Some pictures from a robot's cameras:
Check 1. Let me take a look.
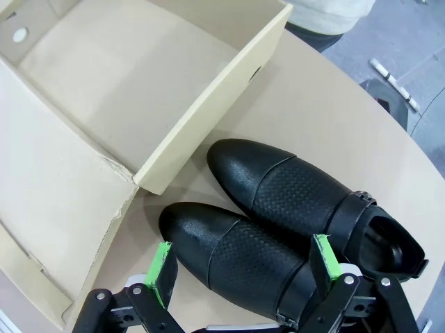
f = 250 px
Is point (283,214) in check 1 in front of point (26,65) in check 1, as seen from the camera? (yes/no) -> Yes.
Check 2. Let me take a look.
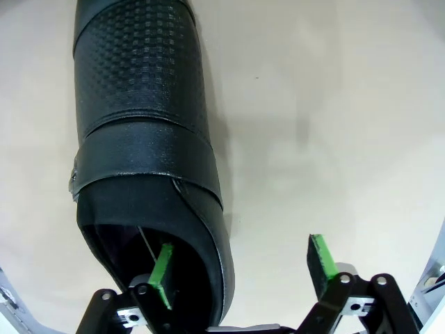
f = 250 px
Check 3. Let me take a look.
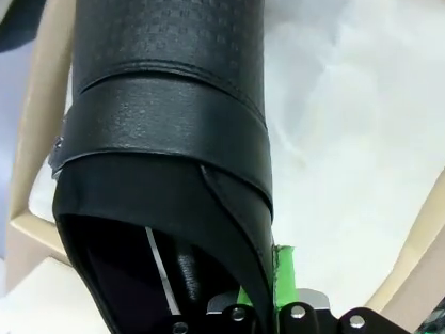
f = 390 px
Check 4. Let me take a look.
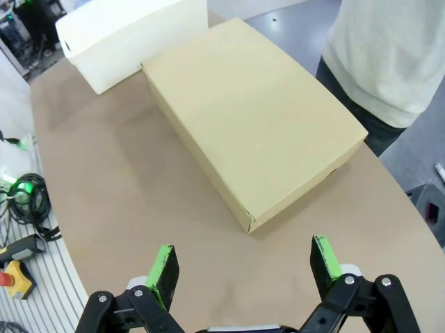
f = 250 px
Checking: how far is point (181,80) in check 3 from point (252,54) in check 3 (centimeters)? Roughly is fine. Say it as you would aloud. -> Three centimetres.
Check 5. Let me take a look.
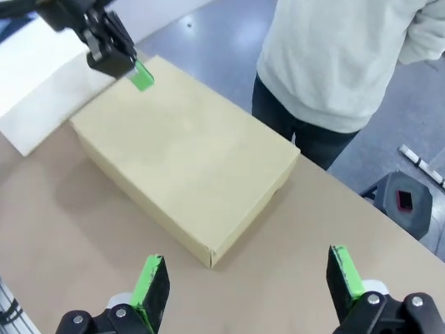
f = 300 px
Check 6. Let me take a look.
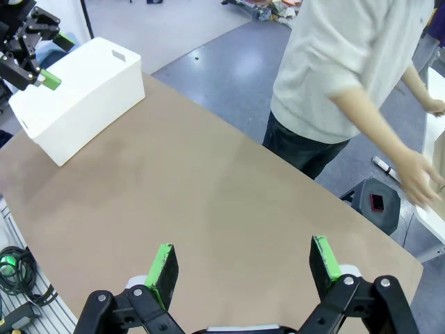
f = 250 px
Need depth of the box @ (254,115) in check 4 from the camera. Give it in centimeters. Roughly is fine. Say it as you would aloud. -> Thirty-four centimetres.
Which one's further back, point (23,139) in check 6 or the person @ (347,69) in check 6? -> Point (23,139) in check 6.
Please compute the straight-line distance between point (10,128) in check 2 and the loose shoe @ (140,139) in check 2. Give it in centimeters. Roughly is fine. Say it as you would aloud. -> Twenty centimetres.
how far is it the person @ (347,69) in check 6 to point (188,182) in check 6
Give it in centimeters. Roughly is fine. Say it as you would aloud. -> Forty-three centimetres.
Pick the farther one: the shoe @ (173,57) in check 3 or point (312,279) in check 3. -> Point (312,279) in check 3.
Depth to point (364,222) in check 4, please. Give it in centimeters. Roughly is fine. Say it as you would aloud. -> Thirty-nine centimetres.
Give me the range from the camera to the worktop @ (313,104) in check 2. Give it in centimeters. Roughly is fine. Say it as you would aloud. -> Seventeen centimetres.
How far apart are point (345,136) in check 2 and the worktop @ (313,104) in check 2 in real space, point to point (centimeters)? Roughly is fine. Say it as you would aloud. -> Four centimetres.
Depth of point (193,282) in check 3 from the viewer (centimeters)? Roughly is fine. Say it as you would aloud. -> Sixteen centimetres.
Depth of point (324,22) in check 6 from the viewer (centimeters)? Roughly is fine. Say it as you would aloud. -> Forty-one centimetres.
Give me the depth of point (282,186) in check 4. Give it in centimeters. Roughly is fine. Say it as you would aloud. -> Thirty centimetres.
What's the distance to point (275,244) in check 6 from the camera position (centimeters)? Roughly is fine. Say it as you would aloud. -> Fifty-one centimetres.
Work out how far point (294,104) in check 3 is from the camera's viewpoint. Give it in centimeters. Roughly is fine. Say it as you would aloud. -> Twenty-seven centimetres.
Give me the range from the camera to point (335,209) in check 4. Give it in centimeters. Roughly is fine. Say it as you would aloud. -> Forty centimetres.
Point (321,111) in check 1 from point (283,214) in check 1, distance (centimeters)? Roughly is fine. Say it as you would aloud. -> Sixteen centimetres.
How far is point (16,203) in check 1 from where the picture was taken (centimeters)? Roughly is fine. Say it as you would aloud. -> Twenty-five centimetres.
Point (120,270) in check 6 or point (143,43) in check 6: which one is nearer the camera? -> Point (120,270) in check 6.
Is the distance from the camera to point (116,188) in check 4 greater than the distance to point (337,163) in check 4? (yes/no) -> Yes.
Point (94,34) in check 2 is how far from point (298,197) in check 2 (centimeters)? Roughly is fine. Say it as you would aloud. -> Eighteen centimetres.
